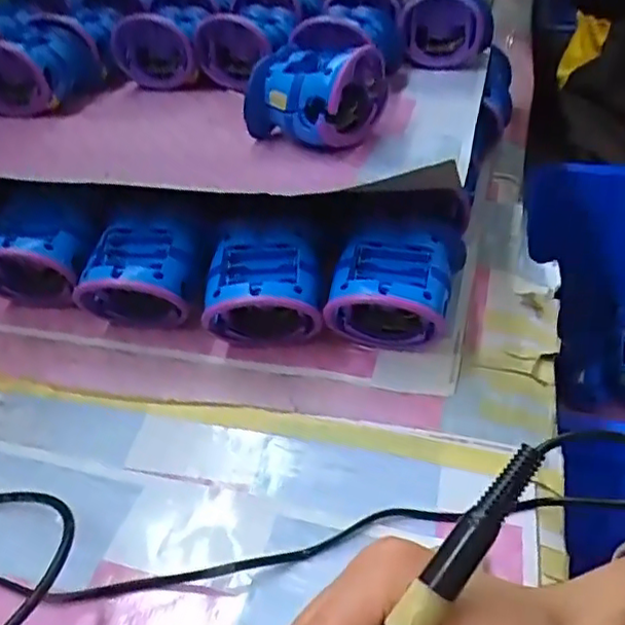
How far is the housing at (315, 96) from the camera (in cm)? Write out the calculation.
Edges: (244, 98), (387, 98)
True size ~ 11.5 cm
Size in the image = 387 - 244 = 143 px
Focal length ~ 670 px
Depth = focal length * true size / size in the image = 670 * 11.5 / 143 = 53.9 cm
